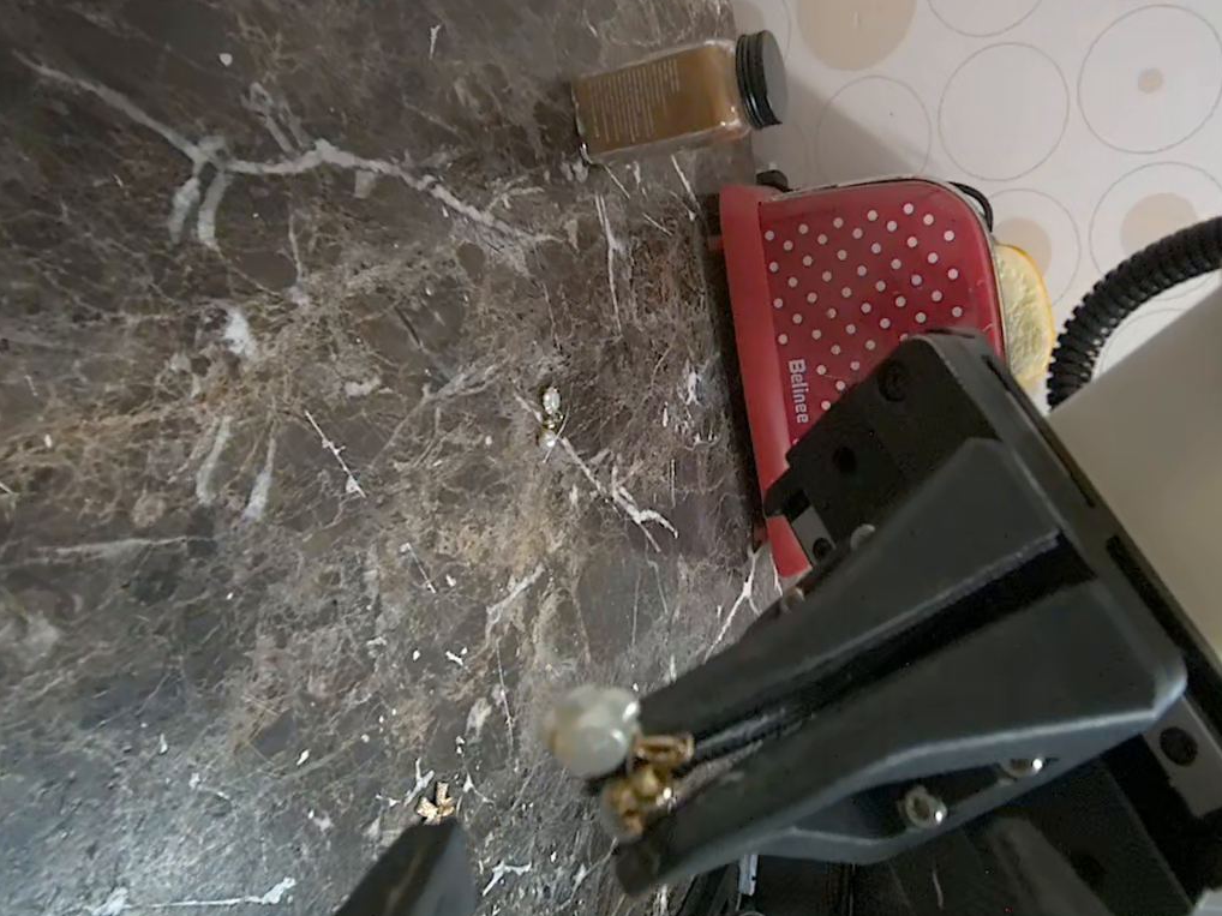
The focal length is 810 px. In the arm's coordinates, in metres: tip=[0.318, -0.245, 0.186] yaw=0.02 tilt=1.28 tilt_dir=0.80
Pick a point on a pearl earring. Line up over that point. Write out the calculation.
Pearl earring: at (595, 730)
Where the gripper would land: (700, 858)
Gap right in the image ≈ -0.012 m
Gap up in the image ≈ 0.014 m
Image right, in the arm's axes = (cos(yaw), sin(yaw)) = (cos(0.02), sin(0.02)) = (1.000, 0.020)
Image up, in the arm's axes = (-sin(yaw), cos(yaw)) = (-0.020, 1.000)
Move = gap right × image right + gap up × image up = -0.012 × (1.000, 0.020) + 0.014 × (-0.020, 1.000) = (-0.012, 0.014) m
New position = tip + move = (0.318, -0.245) + (-0.012, 0.014) = (0.306, -0.231) m
Distance to move = √((-0.012)² + 0.014²) = 0.018 m
Lined up before moving (within 0.02 m)? 0.018 < 0.02, so yes
